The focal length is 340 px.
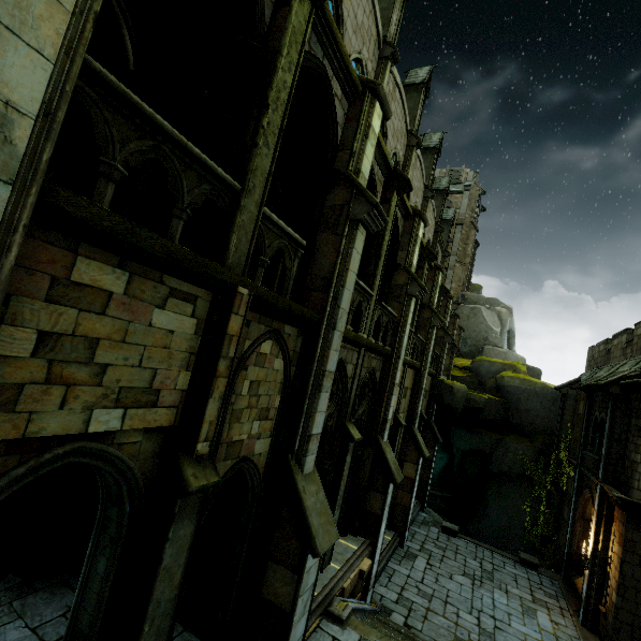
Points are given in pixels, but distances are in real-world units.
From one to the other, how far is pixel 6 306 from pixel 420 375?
16913 mm

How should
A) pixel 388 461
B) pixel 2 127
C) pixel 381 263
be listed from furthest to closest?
pixel 388 461
pixel 381 263
pixel 2 127

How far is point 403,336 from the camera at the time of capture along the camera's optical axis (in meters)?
12.6

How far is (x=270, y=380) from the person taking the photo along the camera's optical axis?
6378 mm

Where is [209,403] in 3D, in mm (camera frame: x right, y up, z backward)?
(-1516, -1136, -4710)

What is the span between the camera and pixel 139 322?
387 cm

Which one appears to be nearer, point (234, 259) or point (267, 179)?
point (234, 259)

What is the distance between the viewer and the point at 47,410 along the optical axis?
320cm

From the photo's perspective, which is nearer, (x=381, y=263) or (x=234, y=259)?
(x=234, y=259)

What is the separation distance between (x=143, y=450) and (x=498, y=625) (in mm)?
15204

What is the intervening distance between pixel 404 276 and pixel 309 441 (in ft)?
26.1

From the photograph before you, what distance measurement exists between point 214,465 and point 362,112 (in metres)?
7.75

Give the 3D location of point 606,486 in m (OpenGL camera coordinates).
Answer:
(11.22, -6.54, -13.34)

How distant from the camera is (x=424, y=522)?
20.1 m

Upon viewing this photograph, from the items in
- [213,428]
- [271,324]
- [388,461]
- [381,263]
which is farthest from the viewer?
[388,461]

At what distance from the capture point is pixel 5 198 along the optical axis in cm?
236

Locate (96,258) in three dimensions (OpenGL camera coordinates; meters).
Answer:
(-2.19, 0.61, -3.38)

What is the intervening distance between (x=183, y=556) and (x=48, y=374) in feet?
10.0

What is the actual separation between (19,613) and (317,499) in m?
5.88

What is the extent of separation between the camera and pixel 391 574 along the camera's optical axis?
46.0ft

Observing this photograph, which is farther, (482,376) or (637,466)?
(482,376)

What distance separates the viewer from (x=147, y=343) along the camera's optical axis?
4.00 m

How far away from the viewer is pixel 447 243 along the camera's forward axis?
37.2 metres
